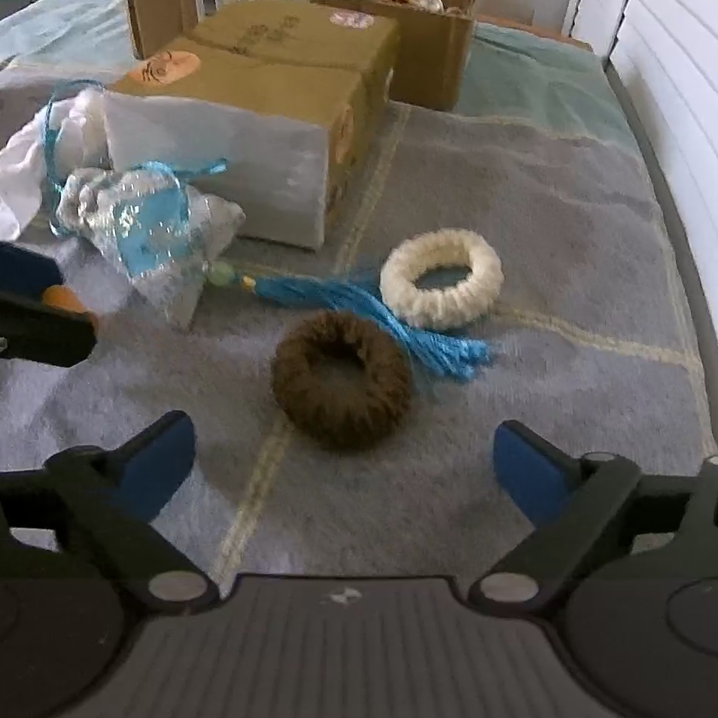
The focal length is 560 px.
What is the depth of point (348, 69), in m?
0.215
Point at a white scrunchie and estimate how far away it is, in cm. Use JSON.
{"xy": [437, 309], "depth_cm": 19.1}
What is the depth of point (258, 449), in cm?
16.2
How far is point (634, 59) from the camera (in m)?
0.400
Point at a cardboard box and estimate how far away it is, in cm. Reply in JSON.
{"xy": [165, 4], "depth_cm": 31.1}
